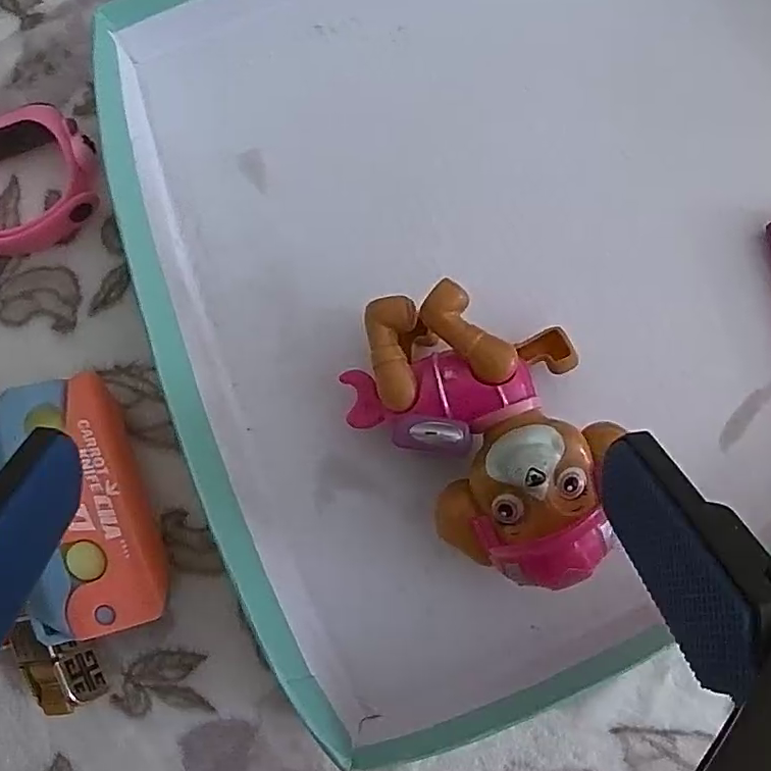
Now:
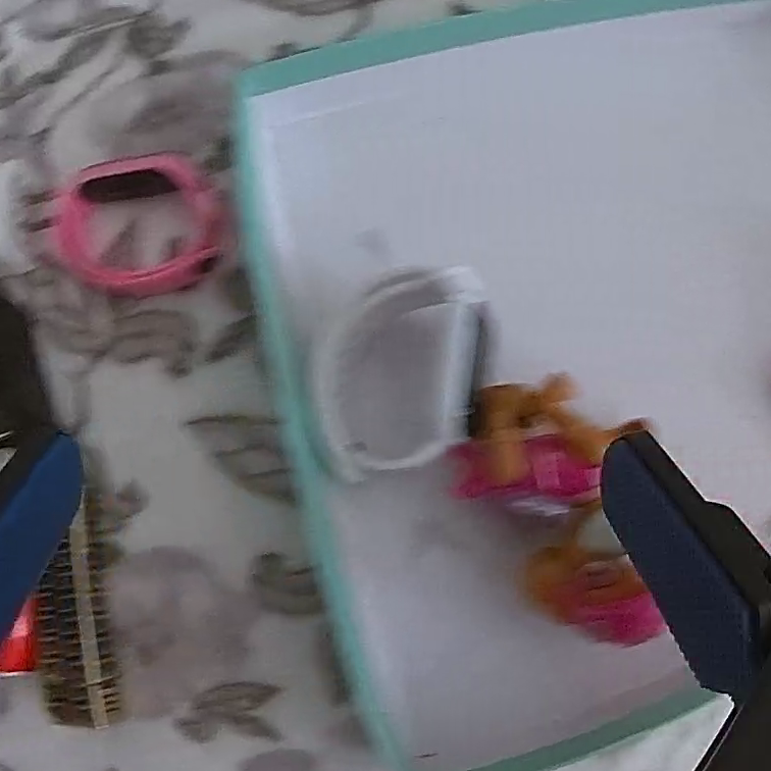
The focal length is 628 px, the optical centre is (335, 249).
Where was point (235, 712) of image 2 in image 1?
[165, 683]
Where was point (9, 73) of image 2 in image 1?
out of view
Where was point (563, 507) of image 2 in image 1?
[463, 431]
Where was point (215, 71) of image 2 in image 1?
[87, 15]
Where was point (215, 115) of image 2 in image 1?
[86, 58]
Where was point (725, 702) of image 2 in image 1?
hidden
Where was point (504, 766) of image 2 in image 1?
[448, 728]
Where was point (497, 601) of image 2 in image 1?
[422, 543]
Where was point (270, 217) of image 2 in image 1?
[141, 153]
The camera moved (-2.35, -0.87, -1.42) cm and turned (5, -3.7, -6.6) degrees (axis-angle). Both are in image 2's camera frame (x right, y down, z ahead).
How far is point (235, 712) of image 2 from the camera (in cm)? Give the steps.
Same point in image 1: (165, 683)
Lens distortion: too large to triangulate
Depth ≈ 14.6 cm
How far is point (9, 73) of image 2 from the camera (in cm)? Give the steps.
Same point in image 1: out of view, so can't triangulate
Depth ≈ 26.9 cm
